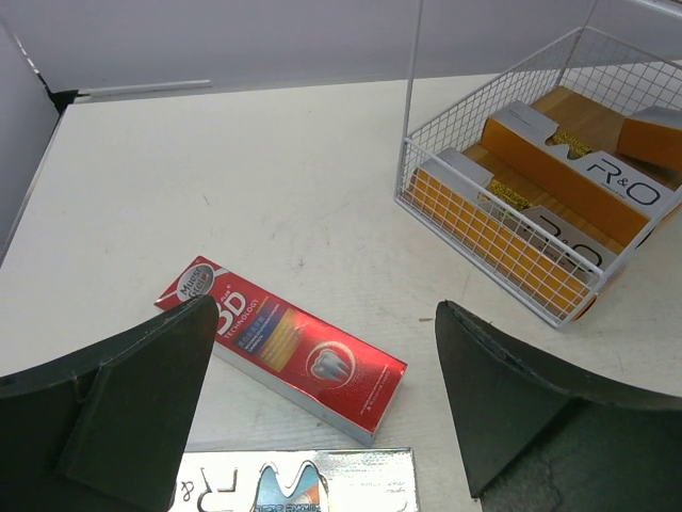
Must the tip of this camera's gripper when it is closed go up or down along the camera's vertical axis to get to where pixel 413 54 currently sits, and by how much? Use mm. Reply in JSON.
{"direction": "up", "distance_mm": 169}

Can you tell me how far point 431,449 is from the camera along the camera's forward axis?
0.299 meters

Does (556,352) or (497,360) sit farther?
(556,352)

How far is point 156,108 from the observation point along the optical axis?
1.749 ft

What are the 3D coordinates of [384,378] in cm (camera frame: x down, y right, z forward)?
(8.1, 3.1, 28.9)

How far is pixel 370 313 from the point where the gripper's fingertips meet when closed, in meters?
0.217

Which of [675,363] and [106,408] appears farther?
[675,363]

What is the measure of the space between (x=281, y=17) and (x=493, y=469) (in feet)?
1.877

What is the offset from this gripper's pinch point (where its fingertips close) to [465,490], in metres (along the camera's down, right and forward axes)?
(0.140, 0.092, 0.135)

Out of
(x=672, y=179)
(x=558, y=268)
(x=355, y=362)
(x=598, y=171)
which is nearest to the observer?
(x=355, y=362)

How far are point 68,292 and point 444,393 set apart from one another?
341 millimetres

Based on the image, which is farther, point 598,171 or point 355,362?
point 598,171

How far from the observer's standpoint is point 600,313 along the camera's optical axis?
0.358 meters

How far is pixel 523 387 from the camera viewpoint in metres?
0.082

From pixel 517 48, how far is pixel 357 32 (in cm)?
23.4

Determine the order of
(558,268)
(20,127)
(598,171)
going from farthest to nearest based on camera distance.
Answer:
(20,127)
(598,171)
(558,268)

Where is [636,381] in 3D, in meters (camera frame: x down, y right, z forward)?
(0.094, 0.233, 0.324)

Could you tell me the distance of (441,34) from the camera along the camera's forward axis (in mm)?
568

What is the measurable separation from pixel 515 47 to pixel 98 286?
61.3 centimetres

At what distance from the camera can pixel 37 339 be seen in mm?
353

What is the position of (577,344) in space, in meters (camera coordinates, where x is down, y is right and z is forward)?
(0.069, 0.197, 0.343)

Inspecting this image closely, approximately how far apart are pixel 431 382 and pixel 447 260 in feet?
0.389

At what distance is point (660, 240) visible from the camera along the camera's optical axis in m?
0.401

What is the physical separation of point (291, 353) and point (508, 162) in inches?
12.09

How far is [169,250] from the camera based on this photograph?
40.4 centimetres

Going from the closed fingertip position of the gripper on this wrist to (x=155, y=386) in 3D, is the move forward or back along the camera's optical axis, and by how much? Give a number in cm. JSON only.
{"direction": "back", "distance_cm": 4.9}

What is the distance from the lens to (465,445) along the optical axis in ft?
0.385
